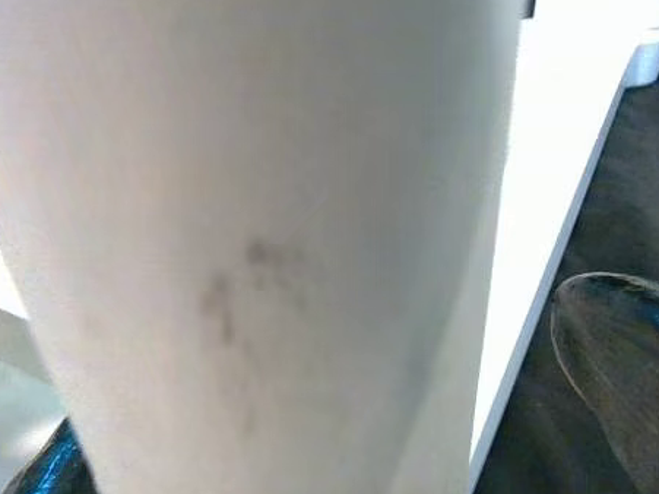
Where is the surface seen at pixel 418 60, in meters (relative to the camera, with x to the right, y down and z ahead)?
(0.007, -0.015, 0.048)

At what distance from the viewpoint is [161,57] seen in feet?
0.14

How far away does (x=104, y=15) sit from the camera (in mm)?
40

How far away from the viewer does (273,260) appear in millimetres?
49

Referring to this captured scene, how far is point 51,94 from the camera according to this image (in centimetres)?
4.3

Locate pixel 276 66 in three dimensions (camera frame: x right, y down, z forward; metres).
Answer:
(-0.004, -0.013, 0.043)

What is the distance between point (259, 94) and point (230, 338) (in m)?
0.02

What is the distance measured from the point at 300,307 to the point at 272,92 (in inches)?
0.72

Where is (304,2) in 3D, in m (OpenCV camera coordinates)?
(-0.002, -0.017, 0.042)

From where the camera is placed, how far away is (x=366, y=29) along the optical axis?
0.04 m

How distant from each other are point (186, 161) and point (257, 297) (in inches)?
0.50

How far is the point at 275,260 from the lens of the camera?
0.161ft

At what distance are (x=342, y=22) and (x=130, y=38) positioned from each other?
15 mm

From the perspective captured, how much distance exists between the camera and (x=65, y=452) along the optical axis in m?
0.06

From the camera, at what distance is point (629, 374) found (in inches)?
3.01

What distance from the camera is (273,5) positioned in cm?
4.1
